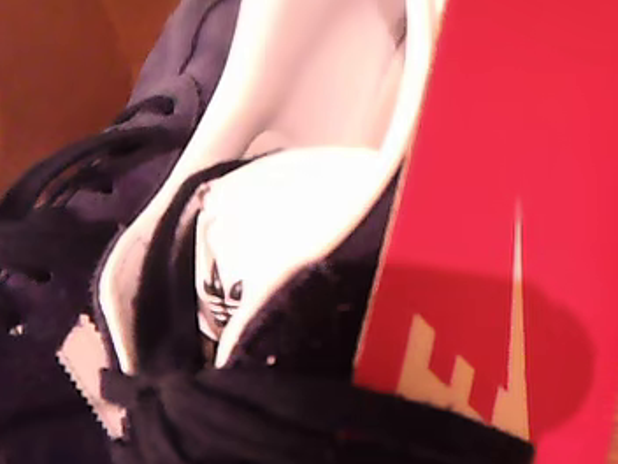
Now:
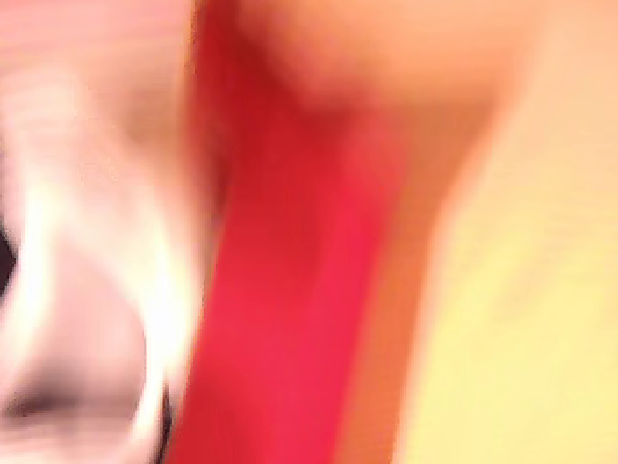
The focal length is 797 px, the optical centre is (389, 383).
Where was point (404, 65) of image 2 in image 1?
out of view
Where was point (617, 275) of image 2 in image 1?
out of view
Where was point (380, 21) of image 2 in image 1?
out of view
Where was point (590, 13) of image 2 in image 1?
out of view
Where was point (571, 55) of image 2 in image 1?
out of view
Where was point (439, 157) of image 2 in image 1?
out of view
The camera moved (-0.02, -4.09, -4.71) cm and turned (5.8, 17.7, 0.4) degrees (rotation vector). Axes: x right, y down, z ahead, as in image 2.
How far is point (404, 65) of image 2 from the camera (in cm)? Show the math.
Same point in image 1: out of view, so can't triangulate
Estimated depth ≈ 29.7 cm
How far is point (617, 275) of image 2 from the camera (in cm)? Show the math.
Same point in image 1: out of view, so can't triangulate
Estimated depth ≈ 24.3 cm
